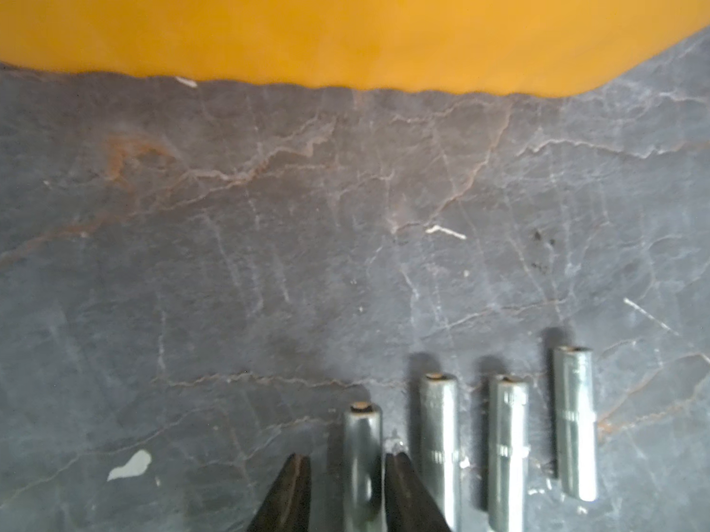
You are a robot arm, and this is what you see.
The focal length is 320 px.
> How far are the tips of the gripper jaws from the straddled socket seen at column 362, row 442? Use meters. Number only.
0.01
